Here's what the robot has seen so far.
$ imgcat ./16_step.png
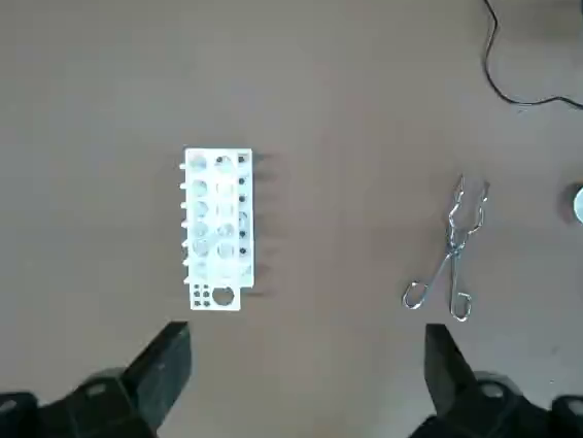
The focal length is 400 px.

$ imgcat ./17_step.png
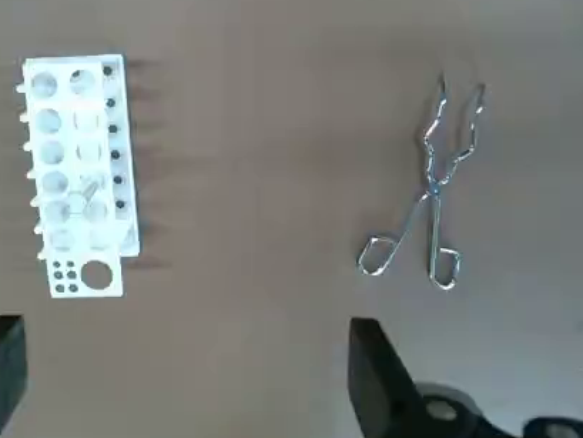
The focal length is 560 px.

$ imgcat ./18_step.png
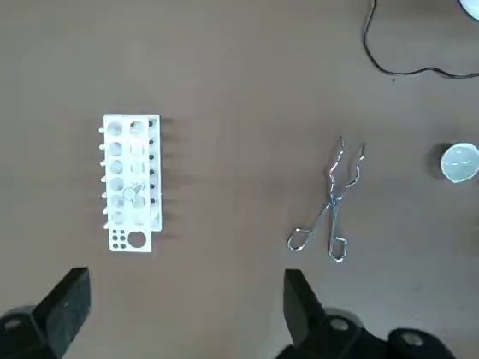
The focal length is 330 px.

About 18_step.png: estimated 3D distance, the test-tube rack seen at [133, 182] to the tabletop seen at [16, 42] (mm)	338
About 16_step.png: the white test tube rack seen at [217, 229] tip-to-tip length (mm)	224
